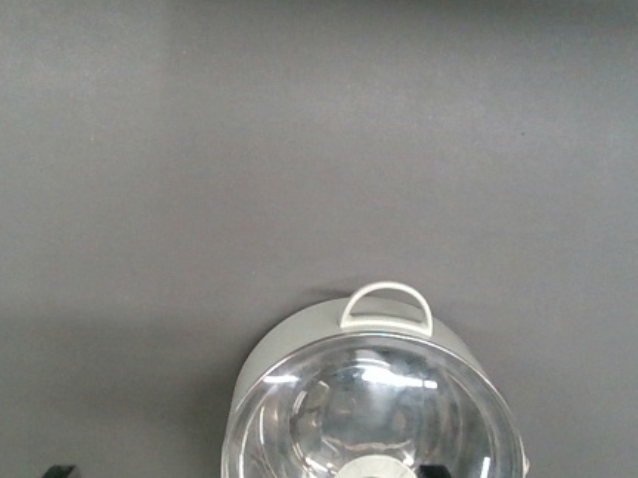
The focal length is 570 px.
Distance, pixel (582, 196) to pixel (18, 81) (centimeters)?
54.5
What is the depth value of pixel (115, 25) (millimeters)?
529
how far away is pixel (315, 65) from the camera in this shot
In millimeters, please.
541
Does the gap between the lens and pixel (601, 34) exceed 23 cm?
Yes.
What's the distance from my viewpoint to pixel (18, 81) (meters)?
0.530
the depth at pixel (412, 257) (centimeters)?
56.3
